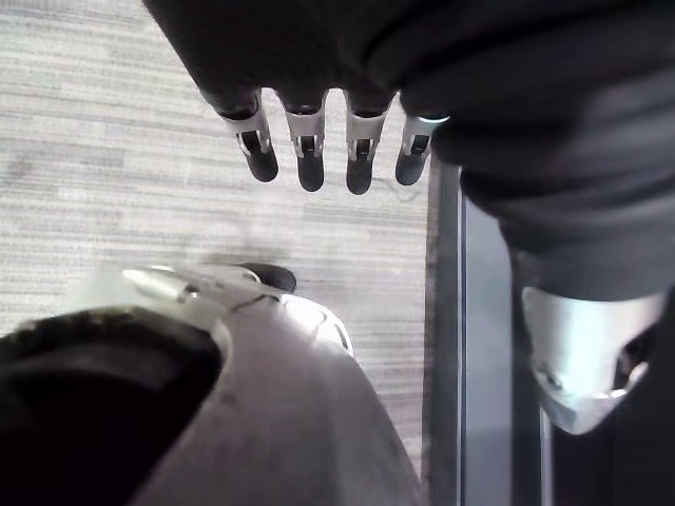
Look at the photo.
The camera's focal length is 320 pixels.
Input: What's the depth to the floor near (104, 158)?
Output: Roughly 20.3 in
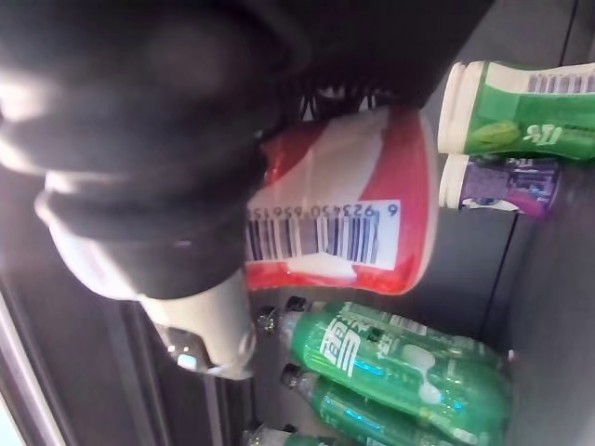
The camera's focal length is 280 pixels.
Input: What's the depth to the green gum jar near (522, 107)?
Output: Roughly 8.0 in
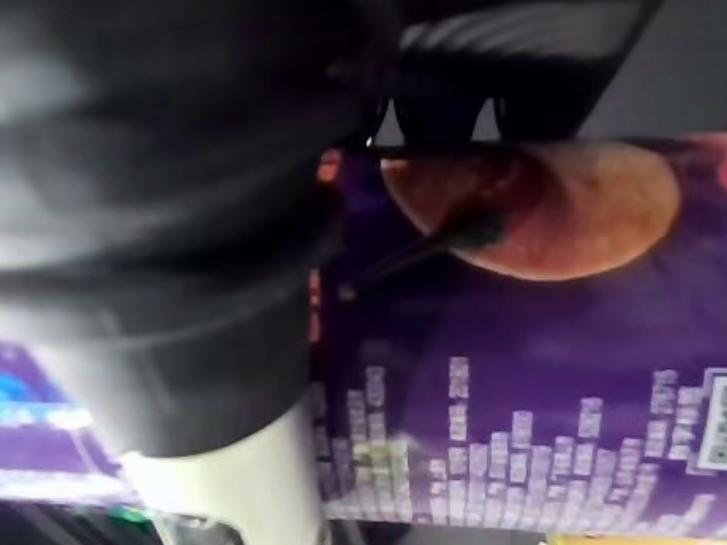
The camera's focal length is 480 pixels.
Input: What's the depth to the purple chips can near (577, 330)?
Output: Roughly 2.9 in
